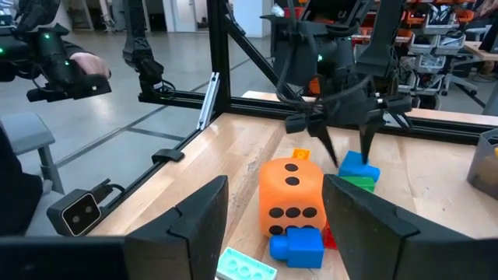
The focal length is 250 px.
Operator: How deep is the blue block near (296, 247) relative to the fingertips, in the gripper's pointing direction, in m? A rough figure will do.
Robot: 0.12
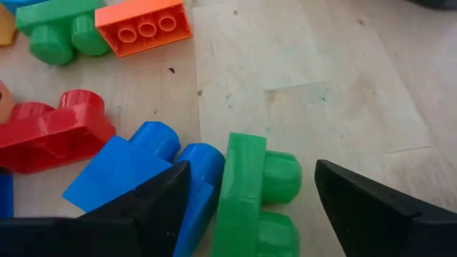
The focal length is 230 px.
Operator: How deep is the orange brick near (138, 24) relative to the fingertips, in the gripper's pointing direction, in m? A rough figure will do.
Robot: 0.08
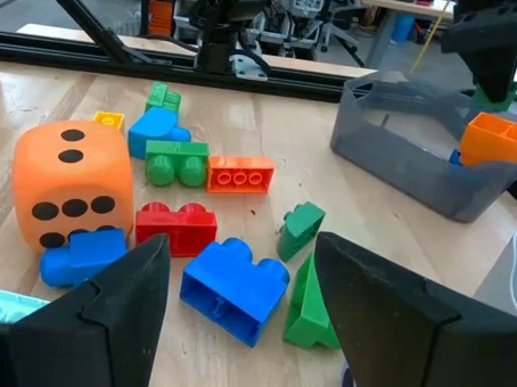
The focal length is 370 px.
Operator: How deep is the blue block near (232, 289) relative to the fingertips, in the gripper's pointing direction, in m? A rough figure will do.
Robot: 0.11
